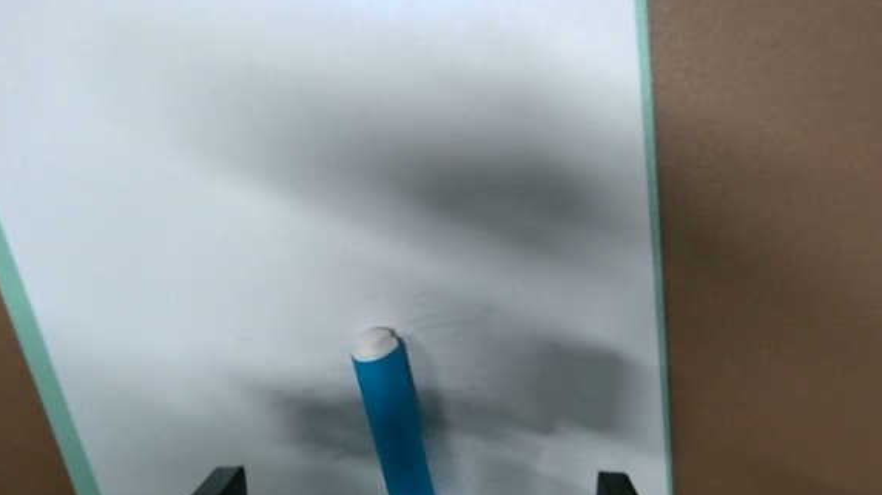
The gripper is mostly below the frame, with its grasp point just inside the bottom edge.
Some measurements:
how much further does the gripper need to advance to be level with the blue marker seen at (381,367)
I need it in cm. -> About 2.5 centimeters along the axis.
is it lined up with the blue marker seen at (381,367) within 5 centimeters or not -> Yep.
